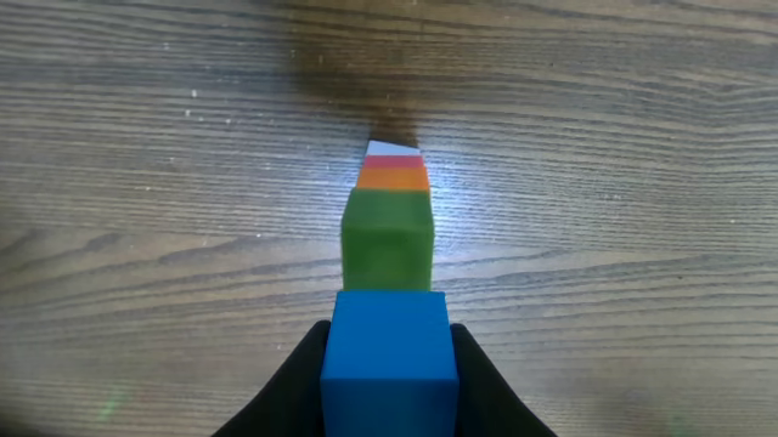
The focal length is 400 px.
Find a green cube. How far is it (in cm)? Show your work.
Position in the image: (387, 244)
Edges: (341, 239), (433, 240)
Apparent span = √((433 - 341)² + (240 - 239)²) = 92 px
Real span ≈ 2.6 cm
Distance from the camera = focal length × real span / apparent span = 400 × 2.6 / 92 = 11.3 cm
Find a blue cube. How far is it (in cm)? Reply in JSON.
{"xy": [389, 346], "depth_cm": 7.8}
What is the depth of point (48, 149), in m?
0.209
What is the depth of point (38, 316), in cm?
25.7
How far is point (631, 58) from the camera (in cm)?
18.2
